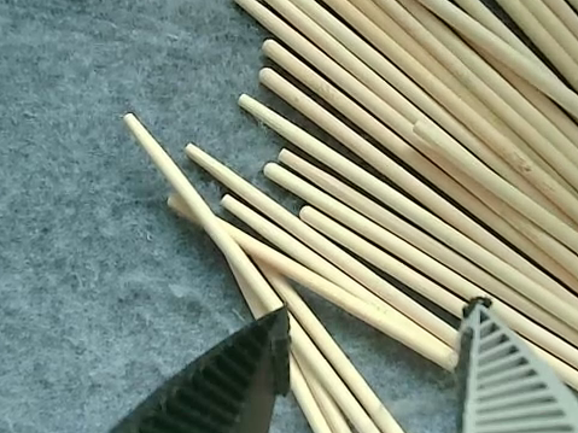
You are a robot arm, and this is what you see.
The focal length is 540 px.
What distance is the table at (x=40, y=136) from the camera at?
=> about 7.9 inches
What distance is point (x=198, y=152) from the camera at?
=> about 7.5 inches
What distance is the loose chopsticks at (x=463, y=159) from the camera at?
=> about 7.0 inches
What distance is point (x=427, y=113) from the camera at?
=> about 7.4 inches
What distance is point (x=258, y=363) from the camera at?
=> about 4.4 inches
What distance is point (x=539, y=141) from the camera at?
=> about 7.2 inches
